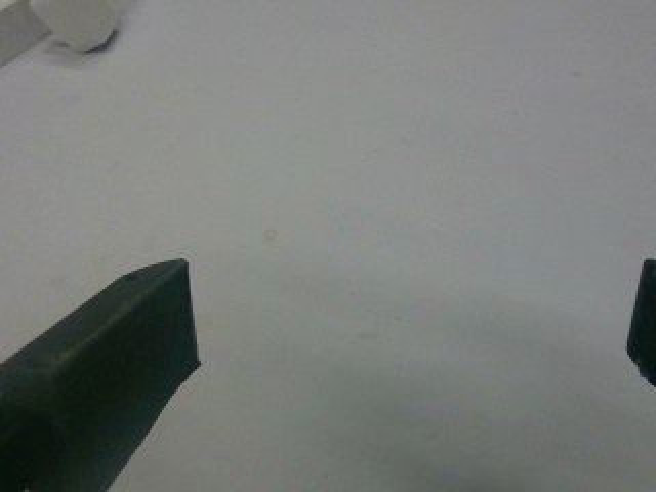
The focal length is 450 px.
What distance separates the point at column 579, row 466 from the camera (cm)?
12.0
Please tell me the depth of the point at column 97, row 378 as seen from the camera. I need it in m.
0.065
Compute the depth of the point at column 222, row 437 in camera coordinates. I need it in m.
0.136
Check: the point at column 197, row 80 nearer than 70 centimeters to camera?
Yes.
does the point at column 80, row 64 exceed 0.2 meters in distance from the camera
Yes.
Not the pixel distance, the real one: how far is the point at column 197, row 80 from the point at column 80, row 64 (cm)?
8.3
